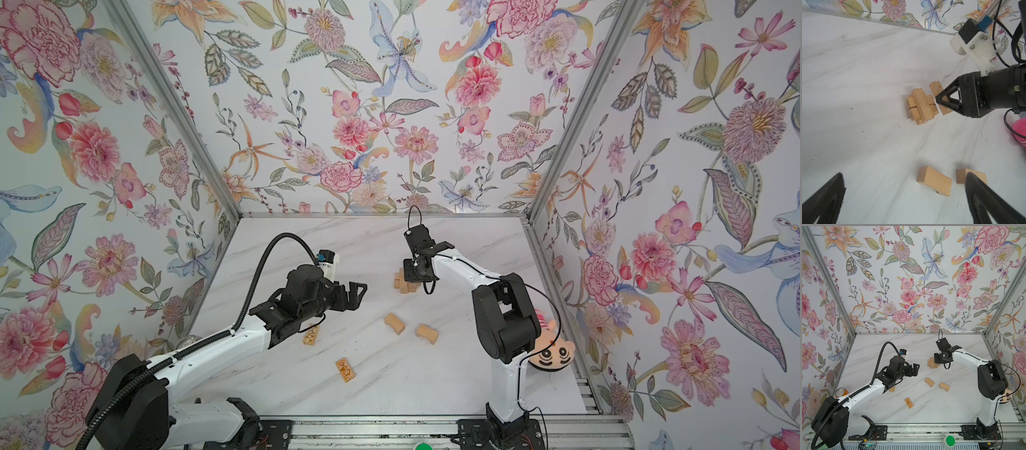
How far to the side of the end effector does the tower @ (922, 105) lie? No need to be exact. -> Right by 4cm.
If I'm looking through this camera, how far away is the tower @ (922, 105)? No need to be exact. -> About 29cm.
